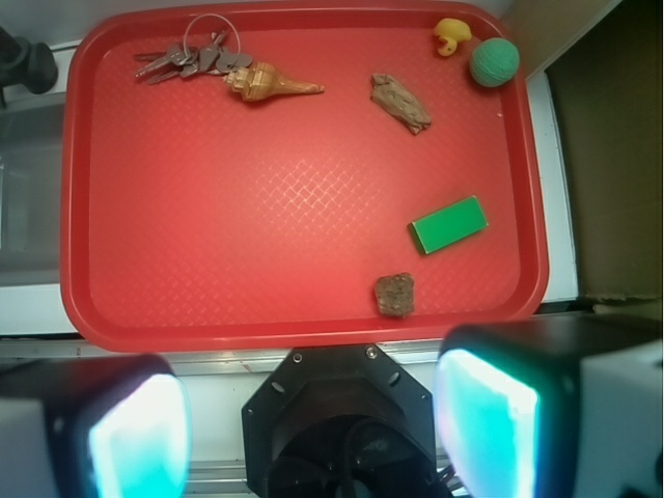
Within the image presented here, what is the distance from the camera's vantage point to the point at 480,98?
30.2 centimetres

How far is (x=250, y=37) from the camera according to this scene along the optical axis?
300 mm

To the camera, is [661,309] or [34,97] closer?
[661,309]

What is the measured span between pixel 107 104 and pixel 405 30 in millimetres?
278

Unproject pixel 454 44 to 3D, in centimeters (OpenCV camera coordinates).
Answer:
(12.4, -18.7, 29.2)

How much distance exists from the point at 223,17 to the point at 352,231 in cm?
22.2

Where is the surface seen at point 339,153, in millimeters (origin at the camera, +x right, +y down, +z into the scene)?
(21, -86, 293)

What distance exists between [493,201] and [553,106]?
12.0cm

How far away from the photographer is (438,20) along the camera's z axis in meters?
0.300

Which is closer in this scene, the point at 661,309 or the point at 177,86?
the point at 661,309

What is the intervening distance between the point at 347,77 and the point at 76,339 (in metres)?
0.326

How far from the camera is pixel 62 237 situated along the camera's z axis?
0.267 metres

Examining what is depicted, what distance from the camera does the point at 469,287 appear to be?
28.5 centimetres

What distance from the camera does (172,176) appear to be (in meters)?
0.287

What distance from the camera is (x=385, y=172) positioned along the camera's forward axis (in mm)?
292

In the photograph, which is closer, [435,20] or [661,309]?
[661,309]

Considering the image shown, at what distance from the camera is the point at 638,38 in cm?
21.4

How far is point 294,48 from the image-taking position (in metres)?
0.300

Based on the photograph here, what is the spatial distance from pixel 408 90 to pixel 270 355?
0.252 m

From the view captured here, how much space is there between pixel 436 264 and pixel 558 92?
0.678 feet

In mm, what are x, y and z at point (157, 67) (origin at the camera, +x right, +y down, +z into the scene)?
(-140, -164, 291)
